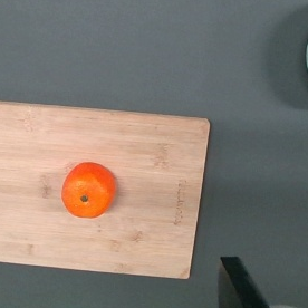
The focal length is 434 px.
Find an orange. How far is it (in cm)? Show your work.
Position in the image: (89, 190)
Opposite edges: (89, 162), (89, 218)
Apparent size = 218 - 162 = 56 px
Actual size ≈ 7.2 cm
Depth = focal length · actual size / apparent size = 434 · 7.2 / 56 = 55.8 cm
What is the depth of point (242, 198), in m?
0.60
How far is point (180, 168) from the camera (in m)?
0.58
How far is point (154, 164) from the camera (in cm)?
58.1
